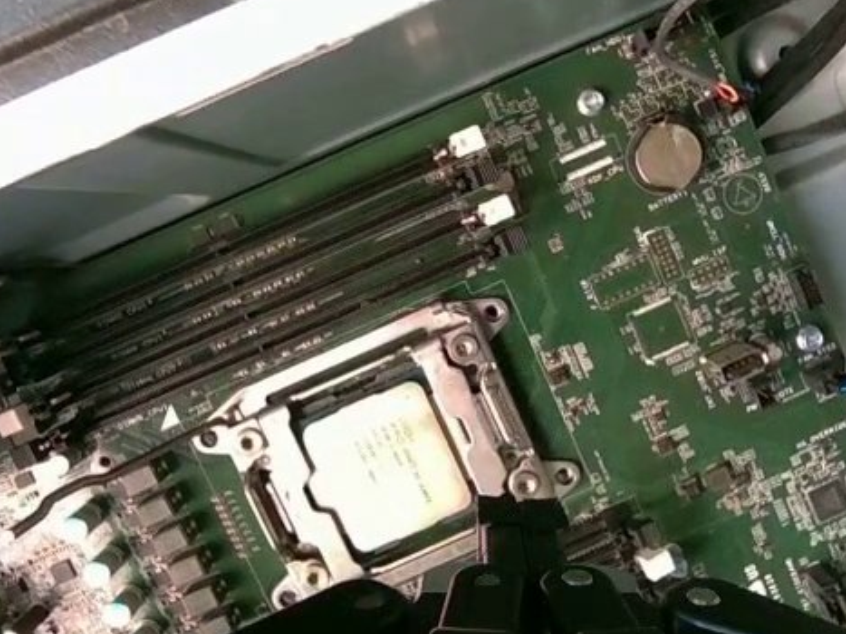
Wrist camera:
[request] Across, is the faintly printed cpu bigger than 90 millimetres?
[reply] no
